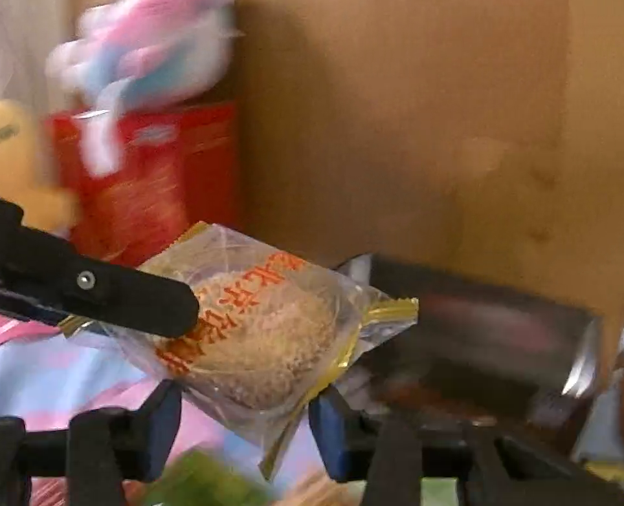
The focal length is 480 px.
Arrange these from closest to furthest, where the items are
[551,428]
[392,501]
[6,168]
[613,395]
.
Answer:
1. [392,501]
2. [551,428]
3. [613,395]
4. [6,168]

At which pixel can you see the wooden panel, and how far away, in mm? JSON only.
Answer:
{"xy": [417, 55], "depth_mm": 383}

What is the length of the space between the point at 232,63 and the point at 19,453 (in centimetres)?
47.8

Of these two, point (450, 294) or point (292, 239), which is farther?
point (292, 239)

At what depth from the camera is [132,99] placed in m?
0.392

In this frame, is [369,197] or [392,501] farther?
[369,197]

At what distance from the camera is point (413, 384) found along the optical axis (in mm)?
264

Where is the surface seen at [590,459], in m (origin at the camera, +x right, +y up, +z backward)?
(0.200, -0.138, -0.272)

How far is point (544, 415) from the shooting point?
0.744 ft

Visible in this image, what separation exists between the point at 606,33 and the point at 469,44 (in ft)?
0.386

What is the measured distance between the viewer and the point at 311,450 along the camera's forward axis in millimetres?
286

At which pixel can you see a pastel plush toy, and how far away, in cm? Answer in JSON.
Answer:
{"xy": [152, 36], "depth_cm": 36.5}

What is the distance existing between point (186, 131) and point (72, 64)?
0.576ft

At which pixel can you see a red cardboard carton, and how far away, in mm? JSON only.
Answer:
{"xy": [152, 178], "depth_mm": 431}

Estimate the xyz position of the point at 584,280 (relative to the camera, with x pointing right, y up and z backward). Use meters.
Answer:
(0.245, -0.022, -0.381)

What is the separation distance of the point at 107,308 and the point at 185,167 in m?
0.320

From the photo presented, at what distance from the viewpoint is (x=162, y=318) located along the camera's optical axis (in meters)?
0.126

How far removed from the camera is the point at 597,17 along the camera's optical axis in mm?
290

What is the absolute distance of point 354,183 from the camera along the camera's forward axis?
462 millimetres

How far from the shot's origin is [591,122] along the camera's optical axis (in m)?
0.325

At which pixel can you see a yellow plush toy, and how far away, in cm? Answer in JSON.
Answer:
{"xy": [3, 152], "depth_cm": 40.2}

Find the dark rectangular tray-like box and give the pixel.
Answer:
(482,340)
